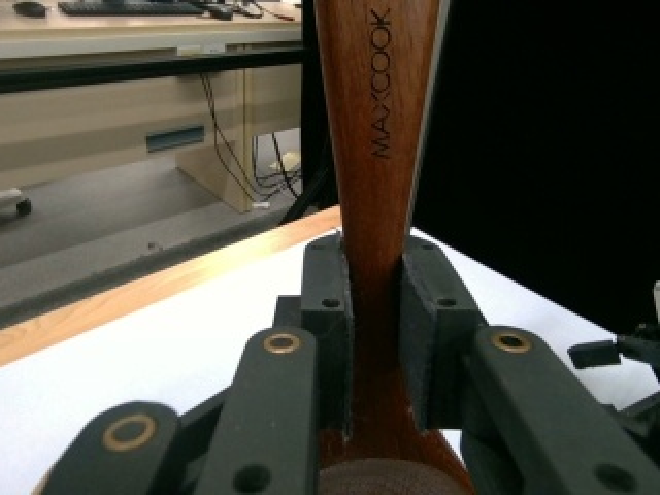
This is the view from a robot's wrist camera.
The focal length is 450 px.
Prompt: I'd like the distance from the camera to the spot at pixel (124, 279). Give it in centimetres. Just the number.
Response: 144.8

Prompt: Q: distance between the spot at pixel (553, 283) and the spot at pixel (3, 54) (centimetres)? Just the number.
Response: 145.7

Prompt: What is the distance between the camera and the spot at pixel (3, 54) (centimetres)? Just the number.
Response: 104.5

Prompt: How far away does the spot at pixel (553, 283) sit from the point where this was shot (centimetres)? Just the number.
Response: 114.0

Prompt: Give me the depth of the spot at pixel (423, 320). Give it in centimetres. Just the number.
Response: 8.1

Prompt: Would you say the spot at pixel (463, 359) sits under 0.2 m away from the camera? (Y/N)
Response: Y

